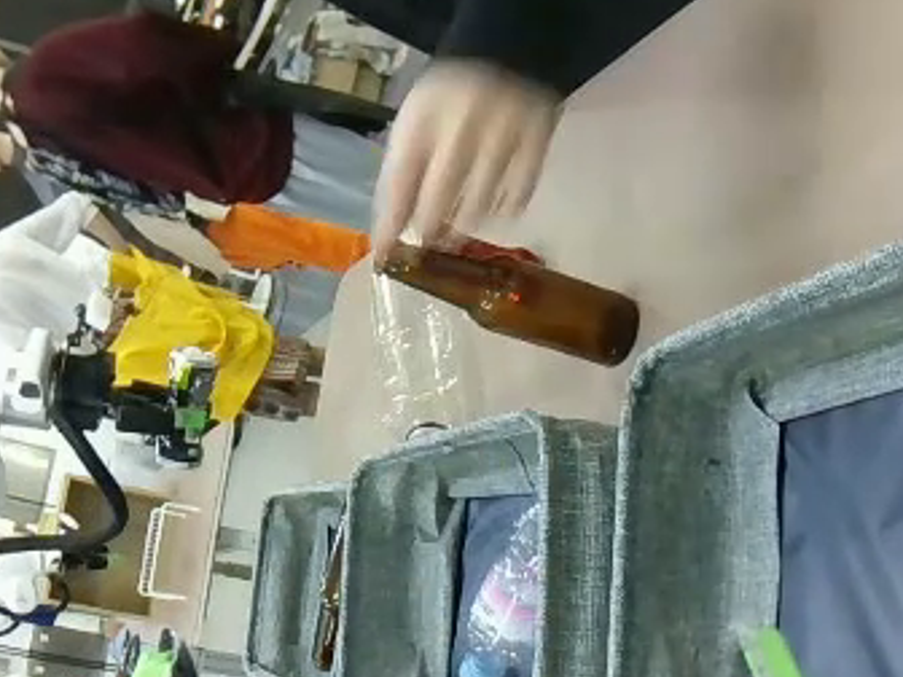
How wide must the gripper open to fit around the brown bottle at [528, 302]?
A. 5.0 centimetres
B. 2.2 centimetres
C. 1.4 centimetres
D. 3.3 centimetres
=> A
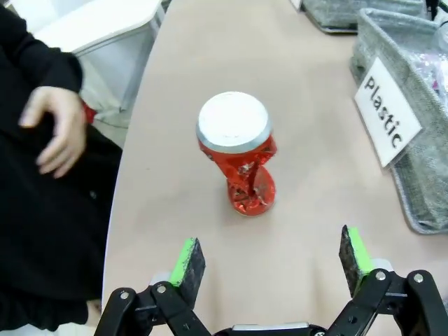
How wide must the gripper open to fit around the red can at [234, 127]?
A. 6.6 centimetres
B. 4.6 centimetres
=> B
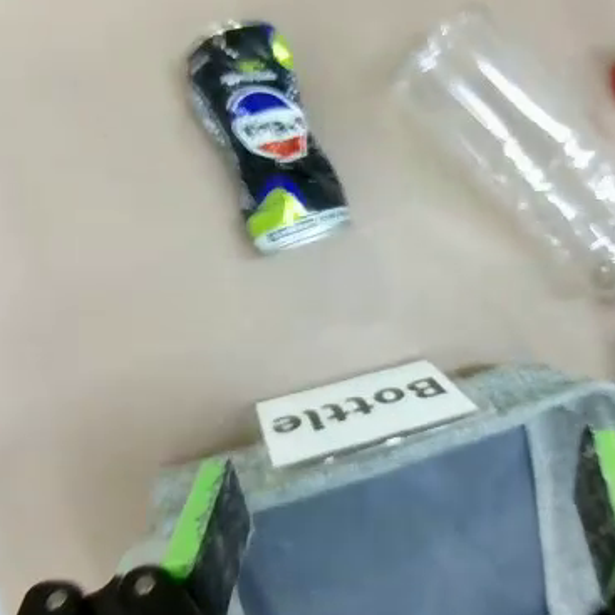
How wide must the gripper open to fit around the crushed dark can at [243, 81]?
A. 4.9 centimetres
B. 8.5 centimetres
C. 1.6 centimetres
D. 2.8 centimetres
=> A
